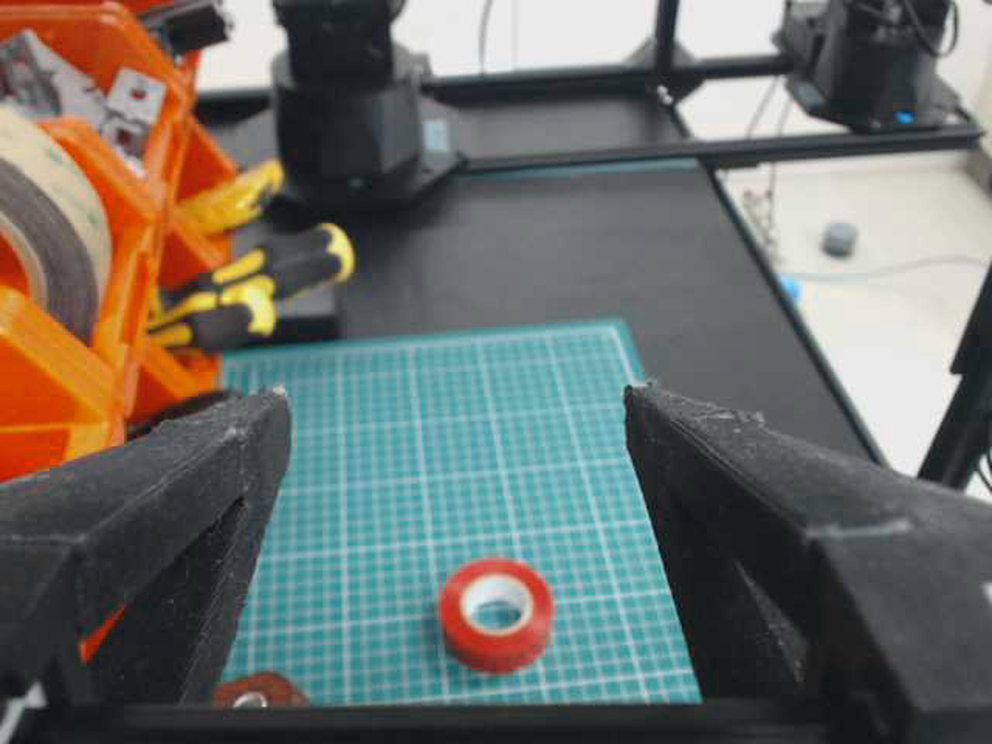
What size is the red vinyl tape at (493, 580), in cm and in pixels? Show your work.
Actual span ≈ 6.2 cm
Opposite edges: (496, 558), (496, 673)
Span in pixels = 673 - 558 = 115 px
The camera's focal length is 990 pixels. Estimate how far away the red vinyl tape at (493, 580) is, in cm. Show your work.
Distance = focal length * actual span / span in pixels = 990 * 6.2 / 115 = 53.4 cm
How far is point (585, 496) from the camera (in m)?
0.61
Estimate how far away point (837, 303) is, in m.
2.09
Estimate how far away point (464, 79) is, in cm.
99.9
